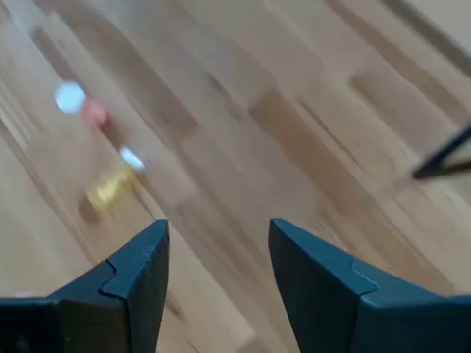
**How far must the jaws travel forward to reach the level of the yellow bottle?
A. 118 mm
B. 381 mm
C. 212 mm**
C.

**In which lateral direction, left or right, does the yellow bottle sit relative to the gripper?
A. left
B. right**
A.

